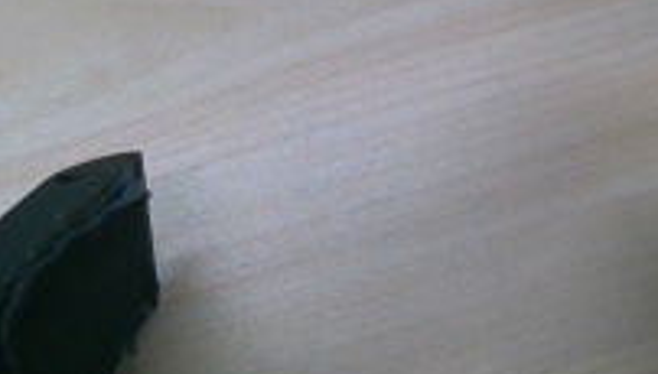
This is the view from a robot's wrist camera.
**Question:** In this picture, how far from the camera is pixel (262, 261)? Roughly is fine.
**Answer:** 11cm

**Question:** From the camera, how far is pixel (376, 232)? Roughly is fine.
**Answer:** 11cm

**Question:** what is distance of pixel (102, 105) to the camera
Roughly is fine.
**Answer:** 12cm

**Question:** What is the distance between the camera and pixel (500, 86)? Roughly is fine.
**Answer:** 12cm

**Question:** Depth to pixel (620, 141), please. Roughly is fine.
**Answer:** 11cm

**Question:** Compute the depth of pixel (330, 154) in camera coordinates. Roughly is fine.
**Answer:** 12cm

